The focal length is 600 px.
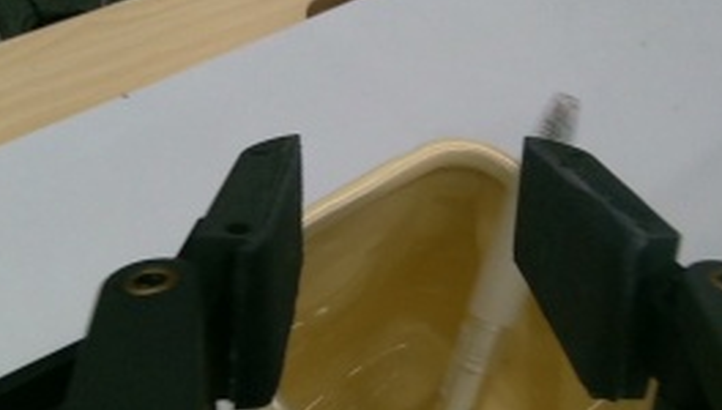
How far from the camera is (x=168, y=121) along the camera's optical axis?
28.8cm

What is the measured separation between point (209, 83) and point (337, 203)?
0.19 meters

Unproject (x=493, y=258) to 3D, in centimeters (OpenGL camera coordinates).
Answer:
(3.8, -1.5, -16.9)

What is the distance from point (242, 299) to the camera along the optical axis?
79 millimetres

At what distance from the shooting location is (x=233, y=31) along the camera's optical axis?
36.0 cm

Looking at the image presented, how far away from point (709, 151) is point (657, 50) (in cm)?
7.6

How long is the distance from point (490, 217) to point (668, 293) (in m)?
0.08

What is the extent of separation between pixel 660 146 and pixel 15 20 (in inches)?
51.95

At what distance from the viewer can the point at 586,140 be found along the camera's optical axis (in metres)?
0.30

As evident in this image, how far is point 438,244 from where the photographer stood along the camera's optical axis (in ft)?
0.56

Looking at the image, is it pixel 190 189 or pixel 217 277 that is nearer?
pixel 217 277

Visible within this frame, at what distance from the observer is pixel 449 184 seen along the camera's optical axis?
152 millimetres

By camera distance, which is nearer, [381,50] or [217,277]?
[217,277]

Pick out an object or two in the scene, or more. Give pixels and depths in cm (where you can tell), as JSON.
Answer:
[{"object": "thin white stick", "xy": [485, 332]}, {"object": "cup", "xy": [381, 304], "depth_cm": 18.6}]

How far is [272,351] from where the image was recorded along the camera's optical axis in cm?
8.4

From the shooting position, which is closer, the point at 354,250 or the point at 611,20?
the point at 354,250

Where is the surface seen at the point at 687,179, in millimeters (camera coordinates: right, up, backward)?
(160, 13, -286)

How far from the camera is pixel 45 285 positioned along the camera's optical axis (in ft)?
0.78
